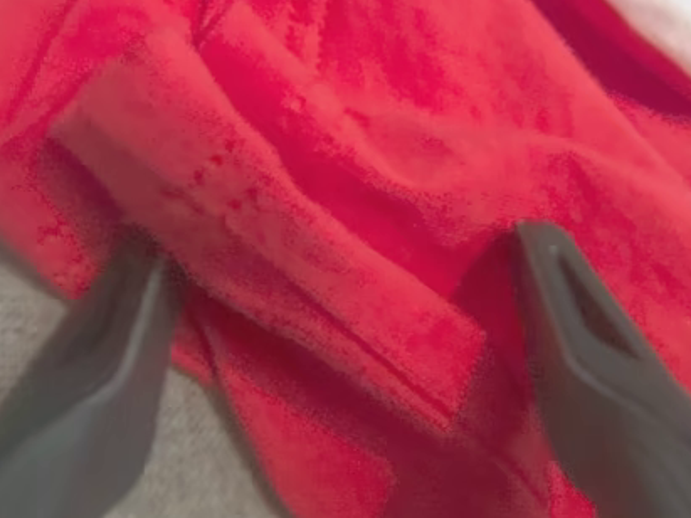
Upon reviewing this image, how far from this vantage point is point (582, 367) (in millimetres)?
82

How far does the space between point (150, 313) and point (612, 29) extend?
101mm

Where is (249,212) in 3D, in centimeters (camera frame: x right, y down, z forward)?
(-1.1, -0.5, 9.5)

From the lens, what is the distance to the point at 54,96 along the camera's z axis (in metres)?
0.098

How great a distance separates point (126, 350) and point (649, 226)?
80mm

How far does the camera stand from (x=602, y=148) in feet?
0.431

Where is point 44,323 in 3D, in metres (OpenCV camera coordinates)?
(-0.034, 0.007, 0.098)

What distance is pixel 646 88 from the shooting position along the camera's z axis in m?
0.152

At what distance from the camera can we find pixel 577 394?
82 mm

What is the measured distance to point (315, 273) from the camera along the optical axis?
0.097 meters

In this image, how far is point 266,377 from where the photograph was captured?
0.343ft

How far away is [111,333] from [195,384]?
0.78 inches

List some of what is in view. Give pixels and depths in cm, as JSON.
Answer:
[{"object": "folded red hem", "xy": [278, 236], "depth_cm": 9.5}]

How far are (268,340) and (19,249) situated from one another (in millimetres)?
31

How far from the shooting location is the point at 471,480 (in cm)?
10.7
